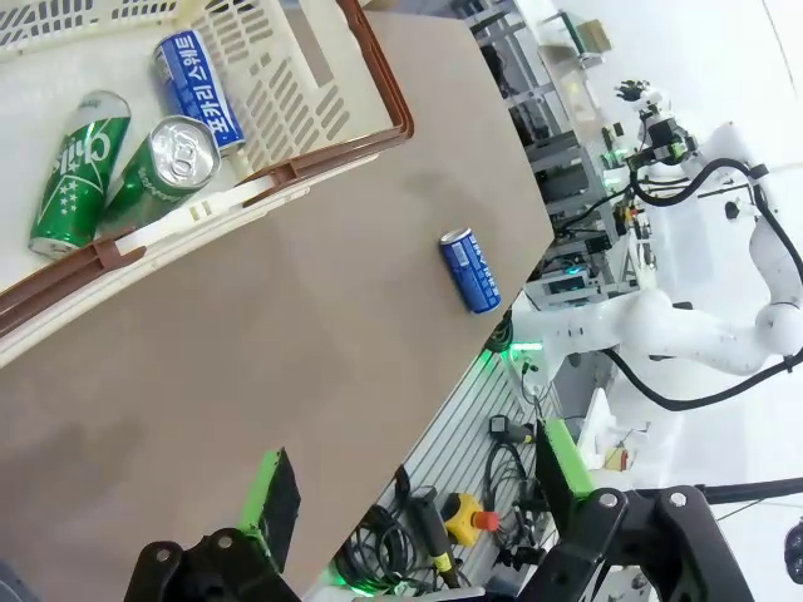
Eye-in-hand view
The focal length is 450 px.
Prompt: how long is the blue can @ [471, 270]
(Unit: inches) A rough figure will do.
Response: 5

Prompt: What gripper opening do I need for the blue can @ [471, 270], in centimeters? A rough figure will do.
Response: 6

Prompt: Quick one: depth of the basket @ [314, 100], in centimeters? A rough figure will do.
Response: 34

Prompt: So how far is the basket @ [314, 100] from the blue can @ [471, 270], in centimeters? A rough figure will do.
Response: 41

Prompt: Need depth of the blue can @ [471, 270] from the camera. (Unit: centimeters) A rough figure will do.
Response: 69

